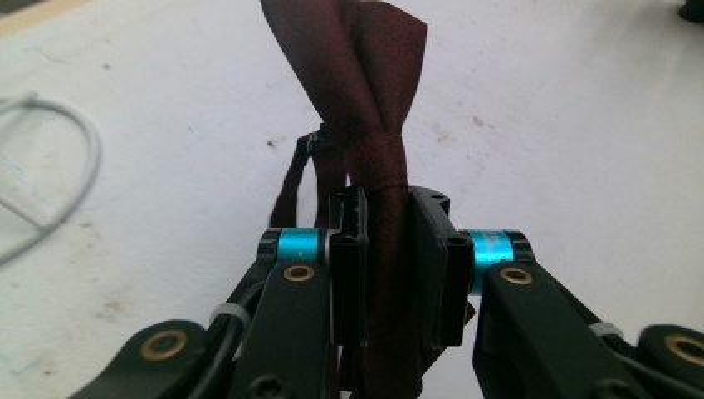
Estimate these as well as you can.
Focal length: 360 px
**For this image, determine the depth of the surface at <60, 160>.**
Approximately 8.9 inches.

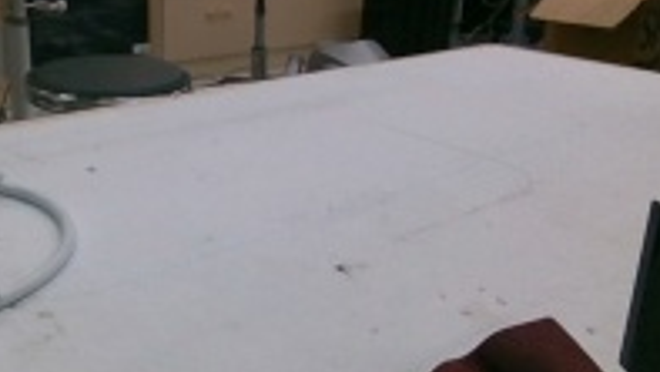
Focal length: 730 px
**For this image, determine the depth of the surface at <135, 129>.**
Approximately 17.3 inches.

